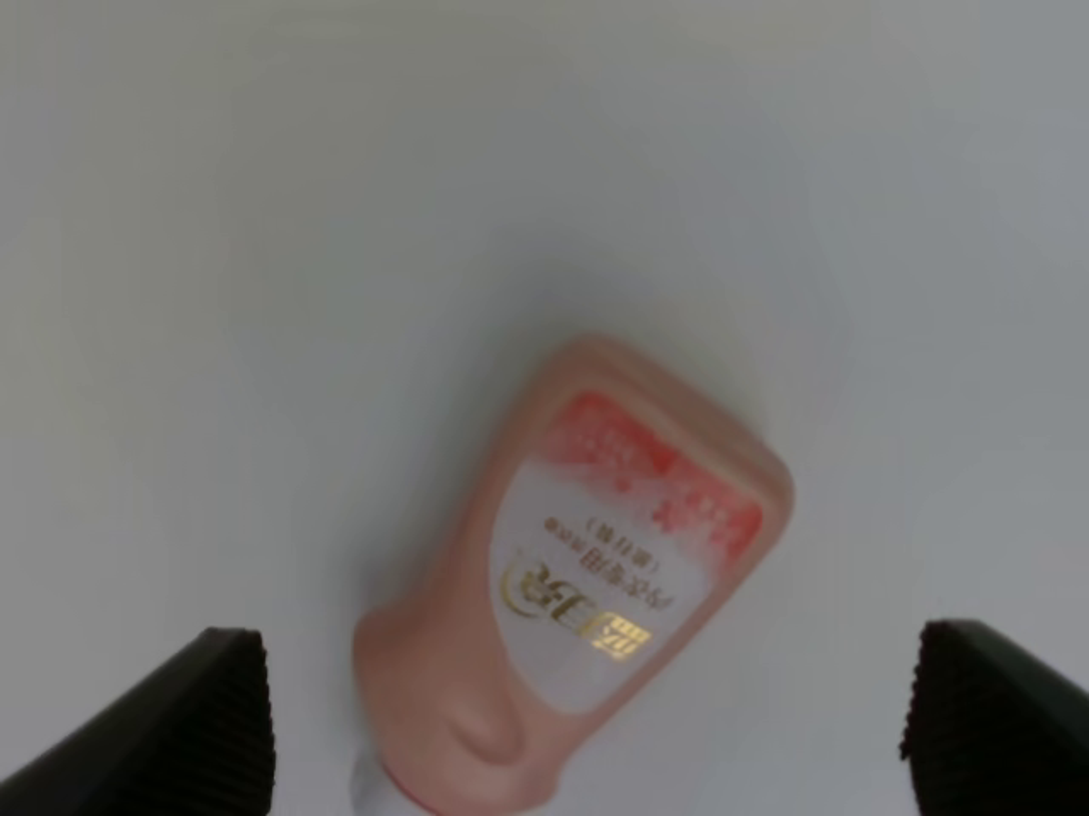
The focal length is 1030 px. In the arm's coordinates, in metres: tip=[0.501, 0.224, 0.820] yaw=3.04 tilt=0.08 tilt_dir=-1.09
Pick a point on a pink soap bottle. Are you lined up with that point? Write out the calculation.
Pink soap bottle: at (625, 505)
Spot straight below the gripper: (586, 479)
Error right in the image ≈ 0.007 m
Error up in the image ≈ -0.005 m
Image right, in the arm's axes = (cos(yaw), sin(yaw)) = (cos(3.04), sin(3.04)) = (-0.995, 0.101)
Image up, in the arm's axes = (-sin(yaw), cos(yaw)) = (-0.101, -0.995)
Move = error right × image right + error up × image up = 0.007 × (-0.995, 0.101) + (-0.005) × (-0.101, -0.995) = (-0.006, 0.006) m
Target = tip + move = (0.501, 0.224) + (-0.006, 0.006) = (0.495, 0.230) m
Distance to move = √((-0.006)² + 0.006²) = 0.008 m
Lined up (within 0.02 m)? 0.008 < 0.02, so yes
